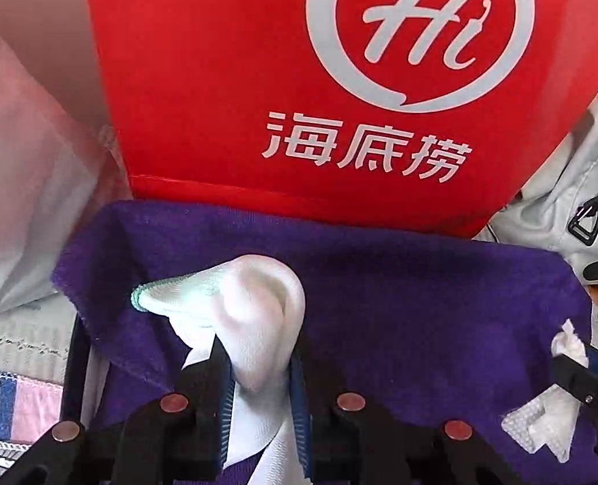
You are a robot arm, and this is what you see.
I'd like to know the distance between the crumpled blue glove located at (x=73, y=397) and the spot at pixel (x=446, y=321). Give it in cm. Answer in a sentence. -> I don't see a crumpled blue glove.
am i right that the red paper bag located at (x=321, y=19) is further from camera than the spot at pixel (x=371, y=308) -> no
